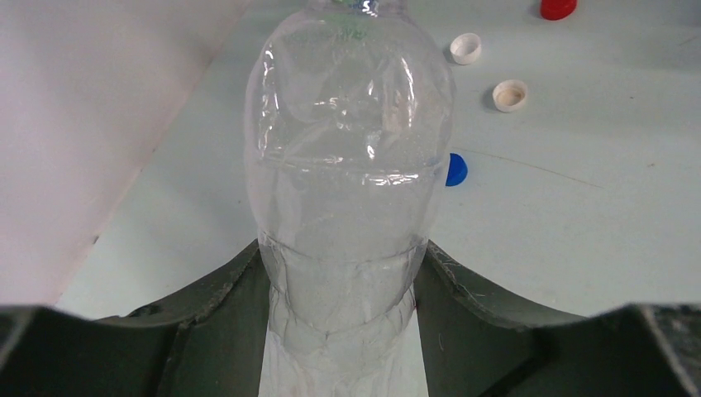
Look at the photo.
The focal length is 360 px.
Q1. Does the white bottle cap @ <465, 45> measure less than 2 cm from side to side?
A1. no

Q2. The white bottle cap @ <465, 45> or the blue cap @ <459, 167>, farther from camera?
A2. the white bottle cap

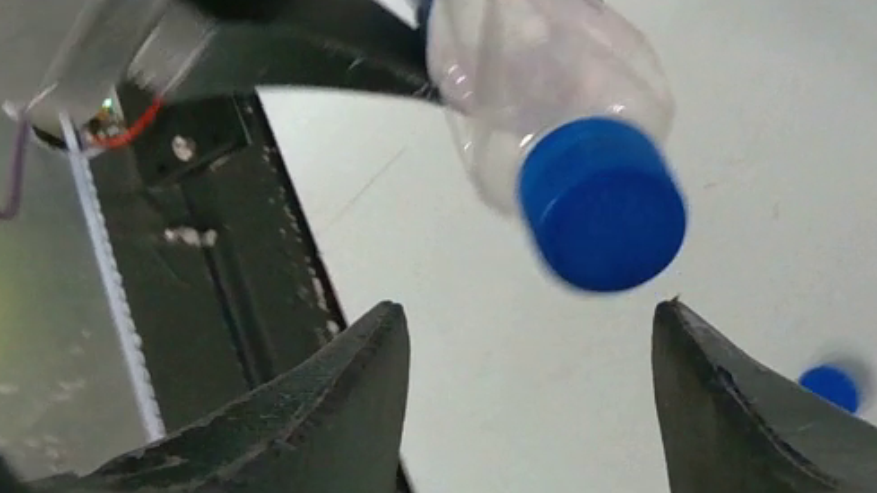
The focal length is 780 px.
Q3. Does the blue cap @ <601, 201> measure less than 1.6 cm from side to side?
A3. no

